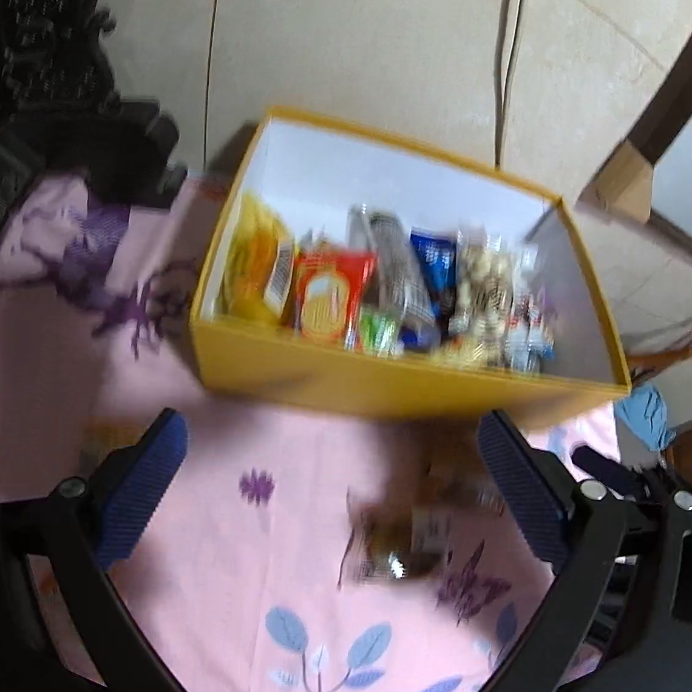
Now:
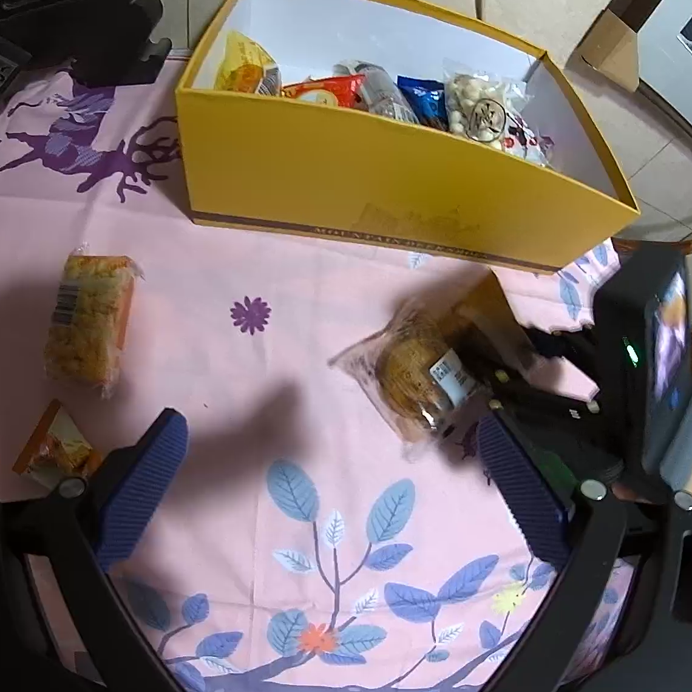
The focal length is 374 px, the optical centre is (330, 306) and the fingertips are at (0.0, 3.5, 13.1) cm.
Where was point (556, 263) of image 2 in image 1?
[547, 423]
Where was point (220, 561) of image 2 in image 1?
[221, 675]
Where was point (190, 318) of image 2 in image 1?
[201, 487]
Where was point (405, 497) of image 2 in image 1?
[382, 635]
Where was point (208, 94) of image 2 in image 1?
[220, 330]
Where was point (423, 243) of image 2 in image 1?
[419, 424]
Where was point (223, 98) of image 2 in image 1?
[236, 333]
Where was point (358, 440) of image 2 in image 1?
[345, 594]
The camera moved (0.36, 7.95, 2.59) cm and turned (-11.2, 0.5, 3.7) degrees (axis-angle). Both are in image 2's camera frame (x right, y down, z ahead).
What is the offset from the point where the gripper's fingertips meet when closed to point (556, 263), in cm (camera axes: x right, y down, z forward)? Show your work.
Same point in image 1: (547, 423)
Lens distortion: too large to triangulate
Estimated depth ≈ 29.2 cm
Right of the camera ≈ 20.4 cm
Down from the camera ≈ -3.9 cm
From the fingertips = (right, down, depth) - fingertips = (20.4, -3.9, 29.2) - (0.0, 3.5, 13.1) = (20.4, -7.4, 16.1) cm
Between the fingers? no
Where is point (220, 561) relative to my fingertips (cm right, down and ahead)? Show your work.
Same point in image 1: (221, 675)
Lens distortion: too large to triangulate
Estimated depth ≈ 17.8 cm
Right of the camera ≈ -6.6 cm
Down from the camera ≈ 15.2 cm
From the fingertips = (right, down, depth) - fingertips = (-6.6, 15.2, 17.8) - (0.0, 3.5, 13.1) = (-6.6, 11.7, 4.7) cm
Between the fingers? no
